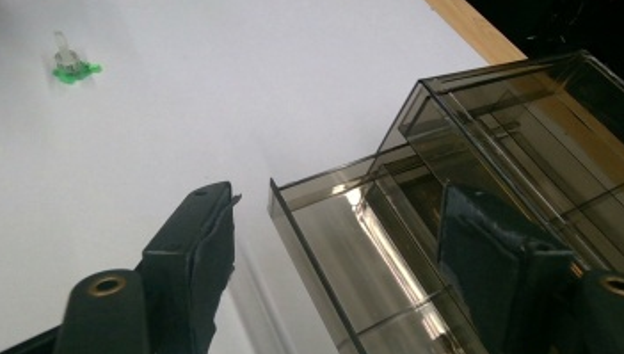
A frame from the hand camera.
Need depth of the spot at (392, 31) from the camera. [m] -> approx. 0.390 m
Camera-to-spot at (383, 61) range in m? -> approx. 0.358 m
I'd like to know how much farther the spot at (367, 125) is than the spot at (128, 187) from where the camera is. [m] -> approx. 0.072 m
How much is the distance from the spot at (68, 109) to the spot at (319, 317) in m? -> approx. 0.213 m
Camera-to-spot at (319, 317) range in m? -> approx. 0.207 m
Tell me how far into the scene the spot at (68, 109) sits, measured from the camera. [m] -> approx. 0.257 m
